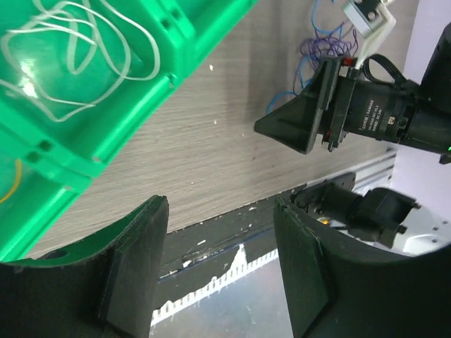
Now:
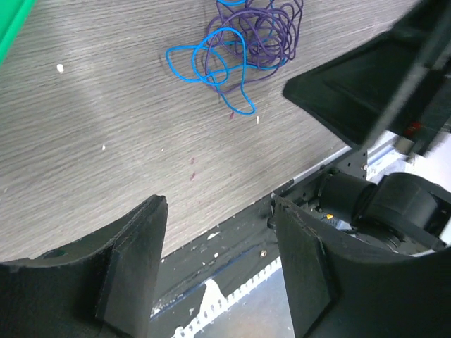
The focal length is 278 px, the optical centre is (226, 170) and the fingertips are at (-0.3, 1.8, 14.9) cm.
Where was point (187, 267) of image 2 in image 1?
[231, 228]
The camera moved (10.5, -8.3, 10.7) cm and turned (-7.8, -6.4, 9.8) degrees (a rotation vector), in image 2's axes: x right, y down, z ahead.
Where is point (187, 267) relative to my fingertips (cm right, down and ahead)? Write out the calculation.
In image 1: (231, 228)
Lens distortion: small
With the camera's turn undone = (231, 228) rotated by (7.8, 6.4, -9.8) degrees = (268, 186)
Disparity in x = 268 - 187 = 81 px
Pixels from centre = 268 - 226 = 42 px
Depth = (focal length · move right - pixels from centre · move ahead) / disparity = (278 · 10.5 - 42 · 10.7) / 81 = (2919 - 449.4) / 81 = 2469.6 / 81 = 30.5 cm
Right of the camera ≈ -4.2 cm
Down from the camera ≈ 10.8 cm
Offset = (right, down, depth) - fingertips = (-4.2, 10.8, 30.5) - (-0.3, 1.8, 14.9) = (-3.9, 9.0, 15.6) cm
Would closing now pinch that exact spot? no
